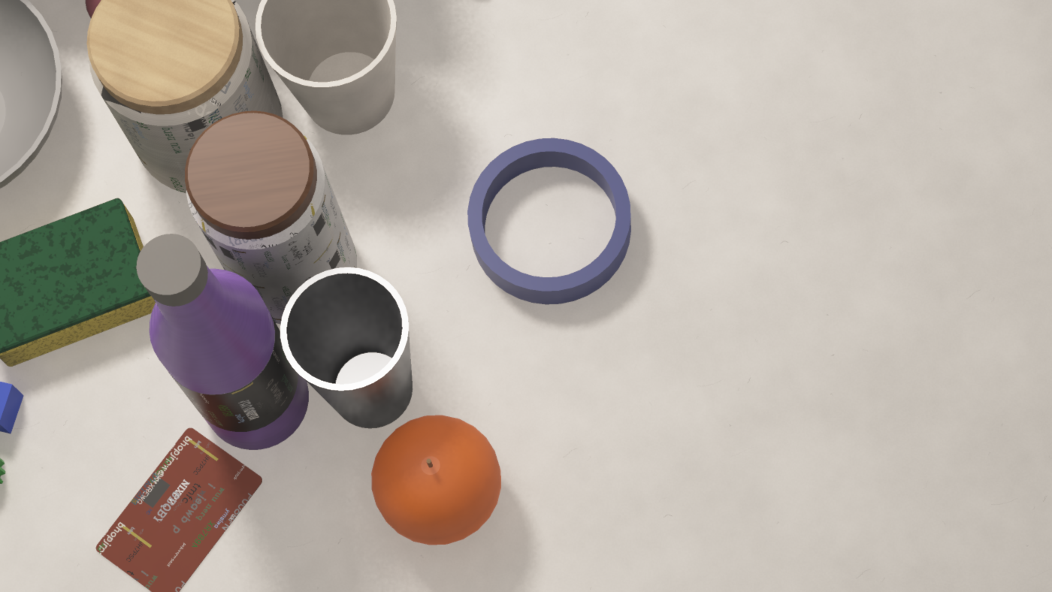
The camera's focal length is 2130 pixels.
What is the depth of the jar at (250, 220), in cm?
108.8
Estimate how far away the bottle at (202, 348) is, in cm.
106.5
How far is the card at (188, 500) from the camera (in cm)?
116.1
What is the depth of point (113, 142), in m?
1.259
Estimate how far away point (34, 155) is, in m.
1.216
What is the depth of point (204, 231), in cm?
109.5
